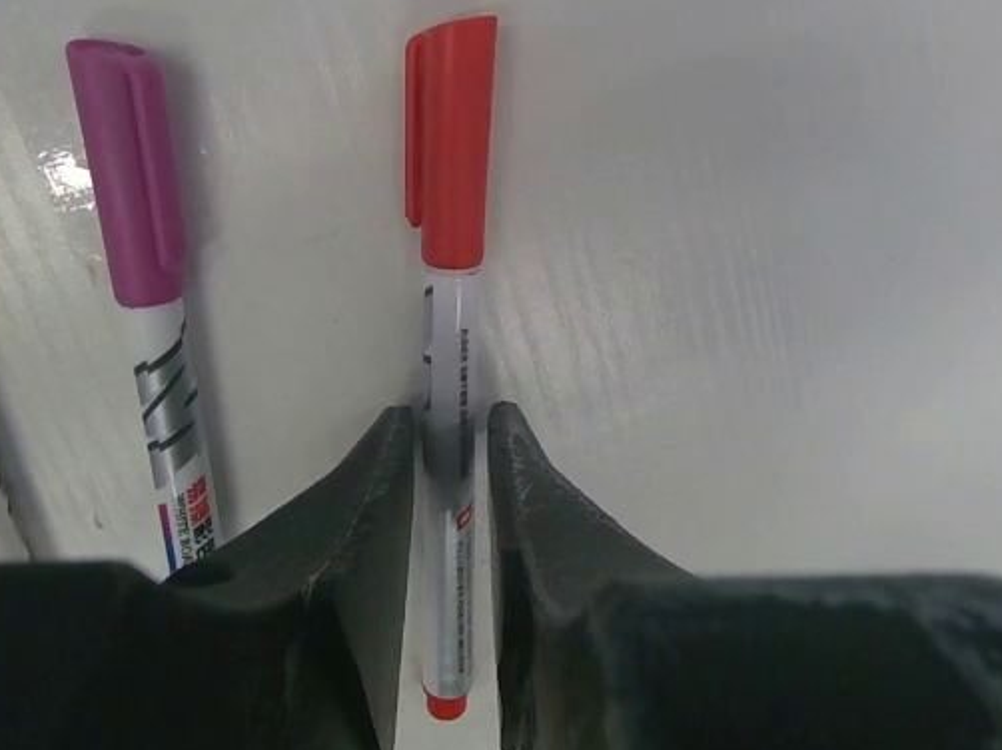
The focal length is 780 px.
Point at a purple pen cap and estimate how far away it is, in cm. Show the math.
Position in the image: (118, 90)
Opposite edges: (109, 42), (160, 304)
Span in pixels = sqrt((160 - 109)^2 + (304 - 42)^2) = 267 px
Physical span: about 4.1 cm
Distance = focal length * physical span / span in pixels = 780 * 4.1 / 267 = 12.0 cm
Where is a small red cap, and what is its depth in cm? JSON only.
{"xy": [448, 709], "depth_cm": 16.8}
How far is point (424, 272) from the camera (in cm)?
14.0
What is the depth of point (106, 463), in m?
0.14
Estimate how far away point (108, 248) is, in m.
0.12
